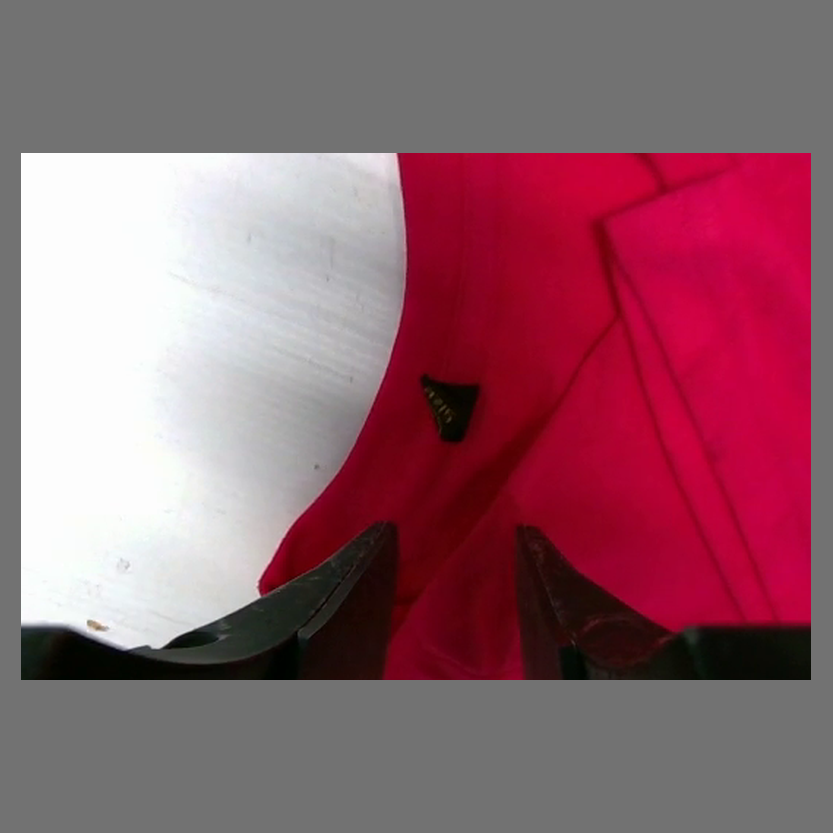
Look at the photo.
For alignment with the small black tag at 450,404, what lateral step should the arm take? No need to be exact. 1 millimetre to the left, approximately.
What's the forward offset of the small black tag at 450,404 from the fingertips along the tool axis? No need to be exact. Roughly 27 millimetres ahead of the tips.
